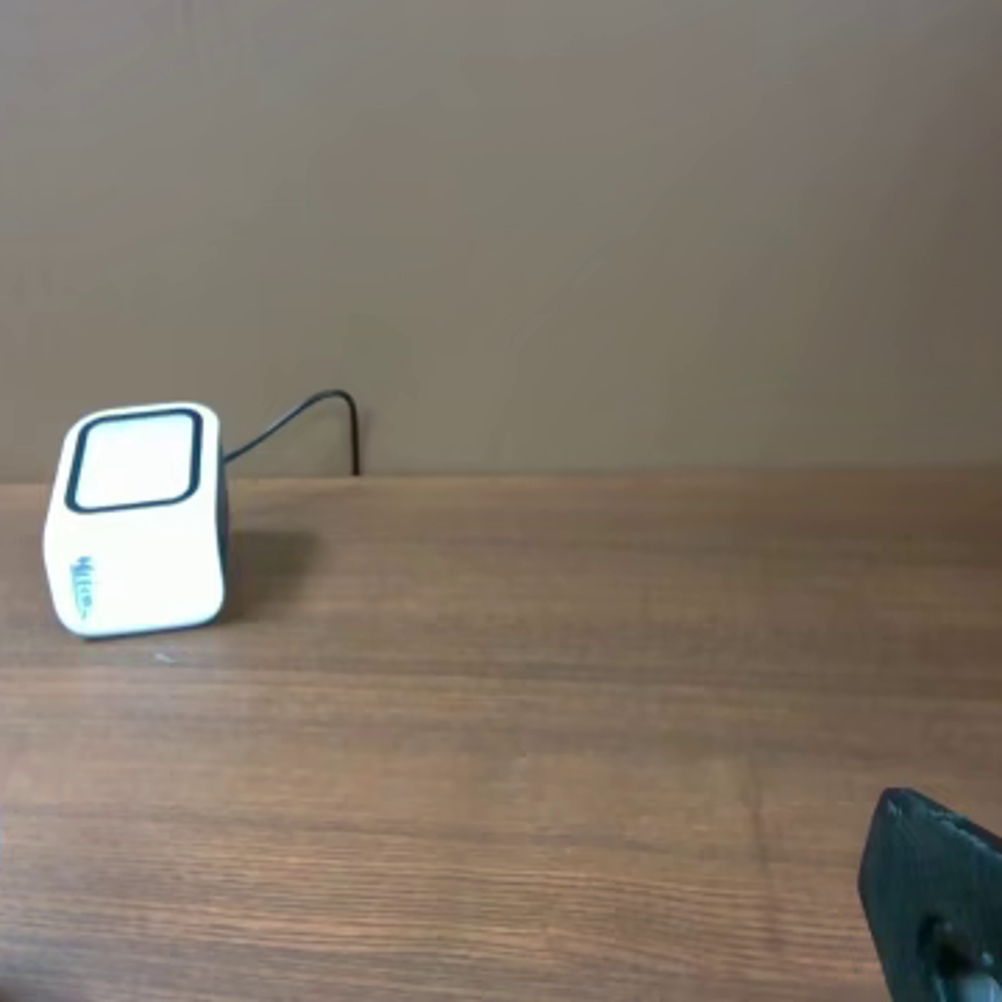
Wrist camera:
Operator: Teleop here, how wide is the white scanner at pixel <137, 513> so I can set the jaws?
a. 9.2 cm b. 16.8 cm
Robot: a. 9.2 cm
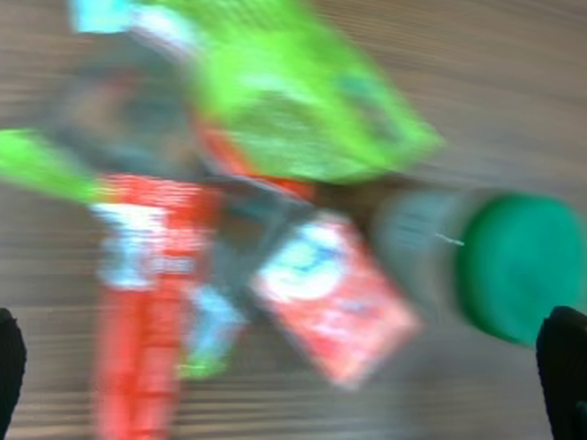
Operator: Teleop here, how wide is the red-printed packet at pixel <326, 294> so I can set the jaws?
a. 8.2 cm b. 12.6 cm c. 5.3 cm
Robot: c. 5.3 cm
